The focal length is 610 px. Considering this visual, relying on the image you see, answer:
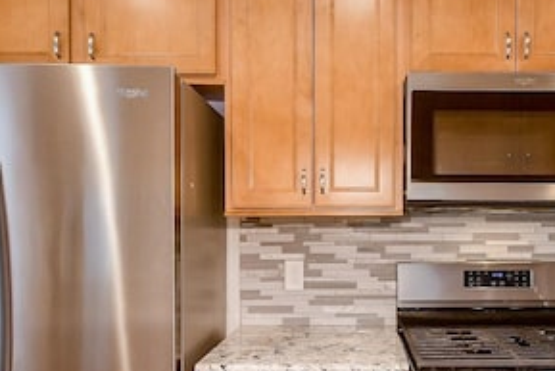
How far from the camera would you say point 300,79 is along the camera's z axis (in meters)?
2.11

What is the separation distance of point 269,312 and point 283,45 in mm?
1013

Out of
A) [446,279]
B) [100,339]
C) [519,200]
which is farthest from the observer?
[446,279]

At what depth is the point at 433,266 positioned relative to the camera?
7.54 feet

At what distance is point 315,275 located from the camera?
2.38 metres

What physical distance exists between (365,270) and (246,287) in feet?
1.56

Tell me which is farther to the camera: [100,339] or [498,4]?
[498,4]

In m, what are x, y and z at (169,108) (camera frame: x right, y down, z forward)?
(-0.28, -0.20, 1.67)

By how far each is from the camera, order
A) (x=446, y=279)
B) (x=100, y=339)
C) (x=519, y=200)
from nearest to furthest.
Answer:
(x=100, y=339)
(x=519, y=200)
(x=446, y=279)

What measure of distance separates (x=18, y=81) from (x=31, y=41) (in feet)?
1.91

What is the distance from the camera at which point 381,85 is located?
6.85ft

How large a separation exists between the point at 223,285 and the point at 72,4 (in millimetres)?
1118

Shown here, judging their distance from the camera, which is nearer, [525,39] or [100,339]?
[100,339]

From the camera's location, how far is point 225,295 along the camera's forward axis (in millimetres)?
2375

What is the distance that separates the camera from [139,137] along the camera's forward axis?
1.66 m

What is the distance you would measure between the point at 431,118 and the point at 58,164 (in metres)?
1.13

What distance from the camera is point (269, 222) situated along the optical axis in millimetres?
2405

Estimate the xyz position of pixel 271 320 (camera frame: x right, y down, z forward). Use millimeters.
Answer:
(-17, 534, 2378)

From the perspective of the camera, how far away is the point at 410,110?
197 cm

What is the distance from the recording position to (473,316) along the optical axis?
2.26 metres

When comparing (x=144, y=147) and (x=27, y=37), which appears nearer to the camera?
(x=144, y=147)

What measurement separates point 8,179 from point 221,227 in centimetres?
82

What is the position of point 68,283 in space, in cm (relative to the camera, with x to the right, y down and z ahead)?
(-54, 26, 165)
